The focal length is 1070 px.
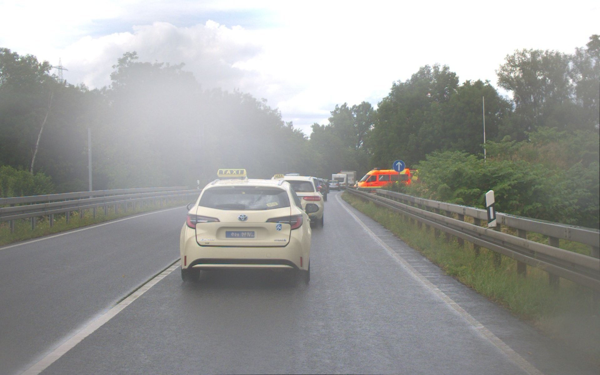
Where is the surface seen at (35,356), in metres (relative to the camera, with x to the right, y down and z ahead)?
(-2.16, 1.42, 8.83)

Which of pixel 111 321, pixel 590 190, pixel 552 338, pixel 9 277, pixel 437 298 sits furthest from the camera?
pixel 590 190

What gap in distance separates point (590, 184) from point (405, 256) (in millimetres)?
25846

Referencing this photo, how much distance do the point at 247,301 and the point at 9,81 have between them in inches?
2779

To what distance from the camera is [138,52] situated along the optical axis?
2977 inches

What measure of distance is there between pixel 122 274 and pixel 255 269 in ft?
10.5

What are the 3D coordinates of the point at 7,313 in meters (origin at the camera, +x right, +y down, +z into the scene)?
(-3.10, 1.38, 11.38)

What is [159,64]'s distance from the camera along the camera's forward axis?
79561 mm

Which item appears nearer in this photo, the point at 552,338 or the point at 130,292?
the point at 552,338

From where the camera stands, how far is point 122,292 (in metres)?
13.6

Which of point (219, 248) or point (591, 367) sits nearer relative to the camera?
point (591, 367)

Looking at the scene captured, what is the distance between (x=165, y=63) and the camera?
75.2 m

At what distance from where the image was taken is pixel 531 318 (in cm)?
1143

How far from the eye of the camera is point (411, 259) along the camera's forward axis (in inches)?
768

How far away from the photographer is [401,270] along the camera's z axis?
1731 centimetres

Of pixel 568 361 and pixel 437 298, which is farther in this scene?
pixel 437 298

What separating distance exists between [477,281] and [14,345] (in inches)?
287

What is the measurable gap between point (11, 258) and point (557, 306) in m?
10.3

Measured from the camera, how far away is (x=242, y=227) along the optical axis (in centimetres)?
1352

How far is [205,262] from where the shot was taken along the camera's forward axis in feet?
44.3

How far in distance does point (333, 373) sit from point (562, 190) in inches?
1377

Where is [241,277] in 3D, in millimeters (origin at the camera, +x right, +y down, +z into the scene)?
(-715, 1179, 13516)

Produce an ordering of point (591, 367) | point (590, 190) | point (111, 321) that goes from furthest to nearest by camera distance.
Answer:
point (590, 190)
point (111, 321)
point (591, 367)
